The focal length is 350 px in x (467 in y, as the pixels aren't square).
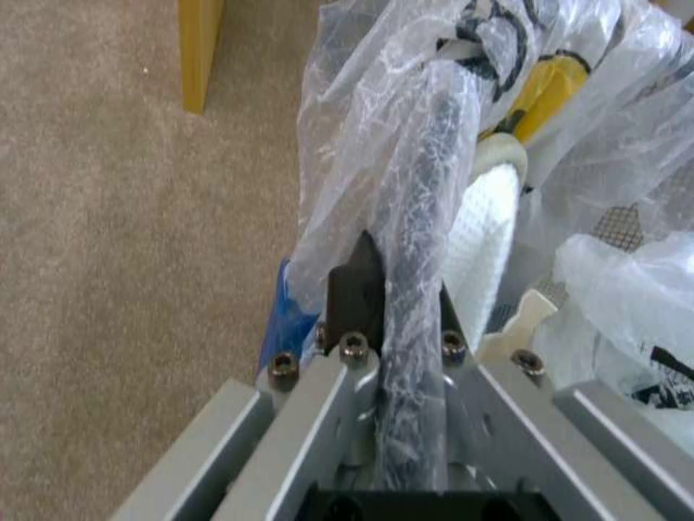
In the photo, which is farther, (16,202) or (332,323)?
(16,202)

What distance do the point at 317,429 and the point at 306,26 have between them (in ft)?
2.074

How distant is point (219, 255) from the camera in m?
0.411

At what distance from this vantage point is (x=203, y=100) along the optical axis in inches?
18.52

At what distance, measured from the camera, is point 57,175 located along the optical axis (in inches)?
15.27

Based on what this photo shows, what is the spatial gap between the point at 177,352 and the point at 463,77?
1.158 feet

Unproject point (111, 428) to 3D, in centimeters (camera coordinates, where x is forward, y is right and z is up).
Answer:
(32.1, -21.6, -11.4)

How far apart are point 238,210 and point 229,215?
12mm

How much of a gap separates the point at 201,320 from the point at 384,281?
12.72 inches

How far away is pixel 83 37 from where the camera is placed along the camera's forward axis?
46.2 cm

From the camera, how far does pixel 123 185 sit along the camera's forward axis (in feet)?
1.333

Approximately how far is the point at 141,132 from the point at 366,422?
0.462 m

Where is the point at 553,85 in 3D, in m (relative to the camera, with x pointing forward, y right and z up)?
(0.135, 0.079, 0.051)

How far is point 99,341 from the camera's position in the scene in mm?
343

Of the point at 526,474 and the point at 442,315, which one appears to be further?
the point at 442,315

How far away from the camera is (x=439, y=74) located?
91mm

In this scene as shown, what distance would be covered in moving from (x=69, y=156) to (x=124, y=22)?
187 millimetres

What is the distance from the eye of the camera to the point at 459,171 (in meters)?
0.092

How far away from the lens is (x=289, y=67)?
1.823 feet

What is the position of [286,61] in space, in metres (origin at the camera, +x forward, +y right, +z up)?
(0.558, -0.096, 0.239)

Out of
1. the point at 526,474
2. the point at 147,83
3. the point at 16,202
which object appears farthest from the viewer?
the point at 147,83

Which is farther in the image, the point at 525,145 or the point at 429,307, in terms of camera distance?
the point at 525,145

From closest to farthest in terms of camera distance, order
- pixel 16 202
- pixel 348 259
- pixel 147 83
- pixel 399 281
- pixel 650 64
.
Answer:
pixel 399 281 < pixel 348 259 < pixel 650 64 < pixel 16 202 < pixel 147 83
